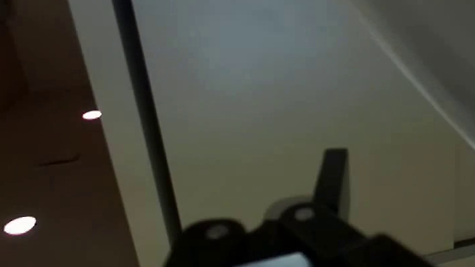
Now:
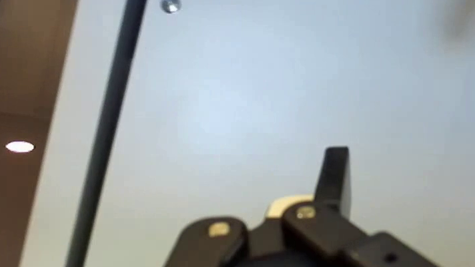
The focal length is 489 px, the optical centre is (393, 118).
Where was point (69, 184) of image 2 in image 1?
[133, 148]
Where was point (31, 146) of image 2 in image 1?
[99, 112]
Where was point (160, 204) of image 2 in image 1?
[215, 142]
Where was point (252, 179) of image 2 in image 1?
[285, 96]
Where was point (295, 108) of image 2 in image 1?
[300, 20]
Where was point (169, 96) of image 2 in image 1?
[182, 46]
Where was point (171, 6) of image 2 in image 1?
out of view
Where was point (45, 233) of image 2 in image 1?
[132, 192]
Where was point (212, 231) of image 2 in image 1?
on the gripper
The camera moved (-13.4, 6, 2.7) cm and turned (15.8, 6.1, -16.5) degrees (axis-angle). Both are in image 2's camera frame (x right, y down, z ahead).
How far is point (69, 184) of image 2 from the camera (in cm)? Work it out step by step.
Match in image 1: (133, 148)
Lens distortion: small
Without the rotation = (133, 148) rotated by (-15.8, -6.1, 16.5) degrees = (33, 201)
Disparity in x = 33 - 69 = -36 px
Pixels from centre = 33 - 393 = -360 px
Depth = (focal length * move right - pixels from centre * move ahead) / disparity = (489 * (-13.4) - (-360) * 2.7) / (-36) = (-6552.6 - (-972)) / (-36) = -5580.6 / (-36) = 155.0 cm
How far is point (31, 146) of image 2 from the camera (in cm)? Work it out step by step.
Match in image 1: (99, 112)
Lens distortion: small
Without the rotation = (99, 112) rotated by (-15.8, -6.1, 16.5) degrees = (15, 152)
Disparity in x = 15 - 31 = -16 px
Pixels from centre = 15 - 393 = -378 px
Depth = (focal length * move right - pixels from centre * move ahead) / disparity = (489 * (-13.4) - (-378) * 2.7) / (-16) = (-6552.6 - (-1020.6)) / (-16) = -5532 / (-16) = 345.8 cm
